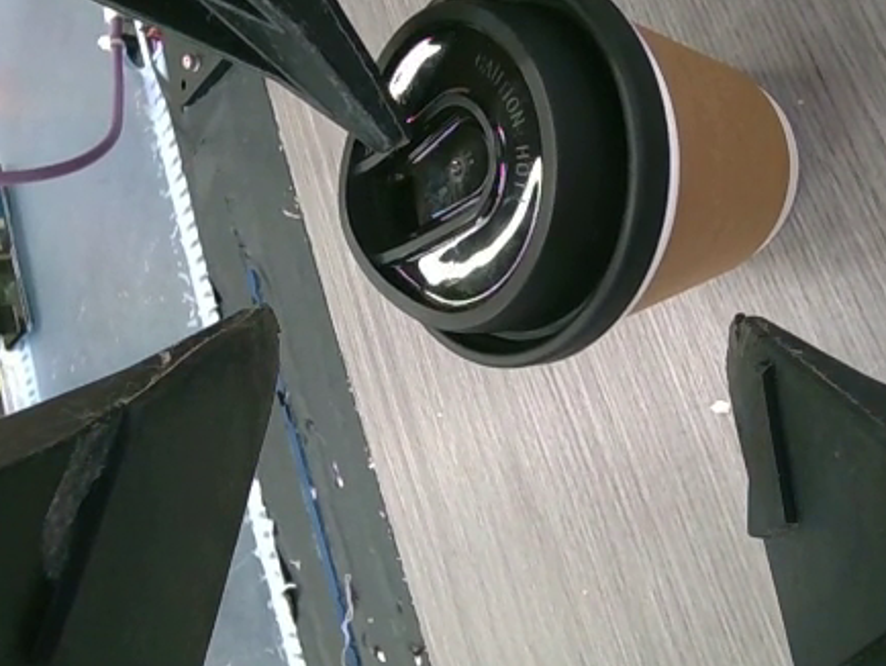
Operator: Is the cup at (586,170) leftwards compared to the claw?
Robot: no
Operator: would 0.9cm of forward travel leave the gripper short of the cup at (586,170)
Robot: yes
